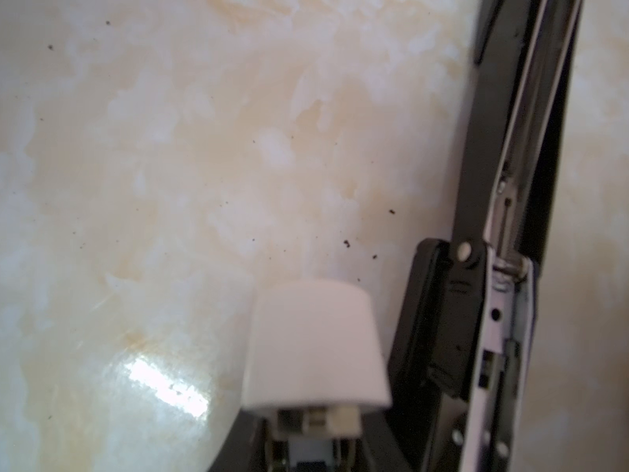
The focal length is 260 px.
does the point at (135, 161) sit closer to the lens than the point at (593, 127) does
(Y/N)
Y
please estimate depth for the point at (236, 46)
10.6 cm
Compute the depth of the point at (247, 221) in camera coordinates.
10.1 cm
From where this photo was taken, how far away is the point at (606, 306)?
11.5 cm
